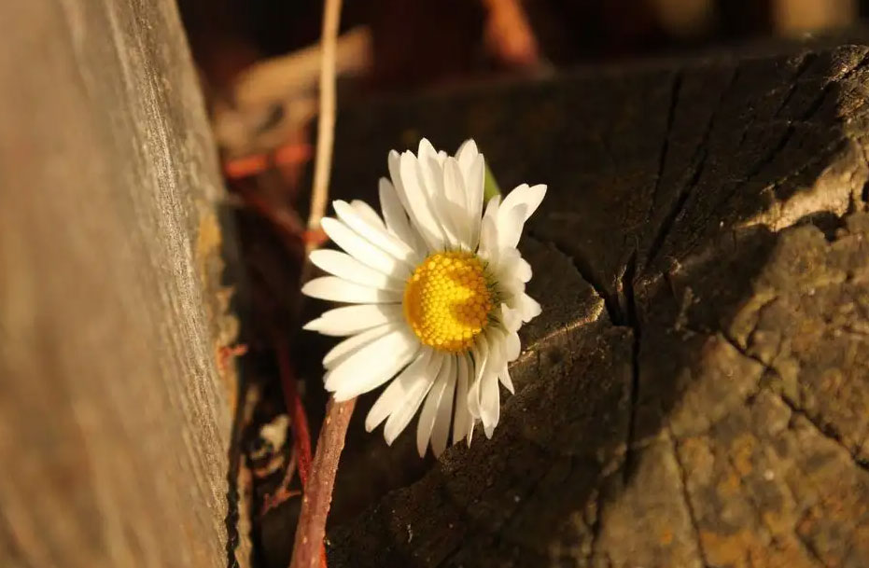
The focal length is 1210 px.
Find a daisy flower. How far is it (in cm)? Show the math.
Pixel: (427, 296)
Edge pixels: (419, 452), (441, 153)
Apparent size = √((441 − 419)² + (452 − 153)²) = 300 px
Actual size ≈ 2.2 cm
Depth = focal length × actual size / apparent size = 1210 × 2.2 / 300 = 8.9 cm
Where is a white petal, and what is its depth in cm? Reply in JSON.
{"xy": [437, 190], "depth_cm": 8.8}
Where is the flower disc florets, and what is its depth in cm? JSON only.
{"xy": [448, 300], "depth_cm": 8.8}
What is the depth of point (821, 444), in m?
0.074
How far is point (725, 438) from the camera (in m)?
0.075
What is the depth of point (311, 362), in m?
0.102
